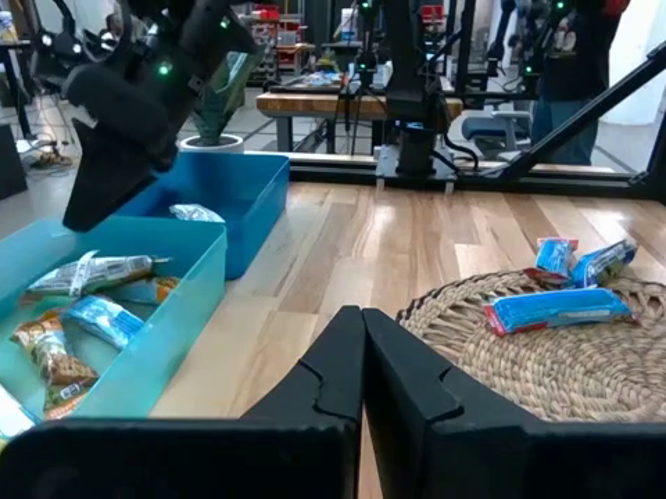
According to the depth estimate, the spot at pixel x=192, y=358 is 35 cm from the camera.
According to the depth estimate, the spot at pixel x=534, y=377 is 32 cm from the camera.
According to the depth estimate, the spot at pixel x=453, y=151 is 79 cm from the camera.
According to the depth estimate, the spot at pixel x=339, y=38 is 344 cm from the camera.
